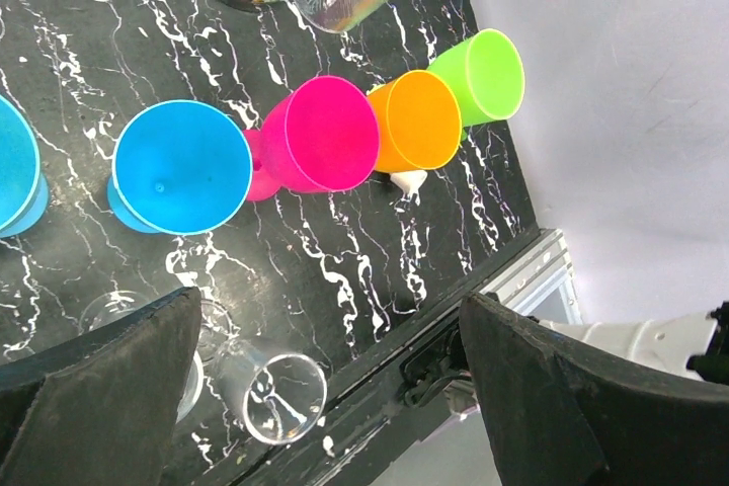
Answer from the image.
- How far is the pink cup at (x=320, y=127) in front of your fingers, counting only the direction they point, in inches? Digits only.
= 9.3
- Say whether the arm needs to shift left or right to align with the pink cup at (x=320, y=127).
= left
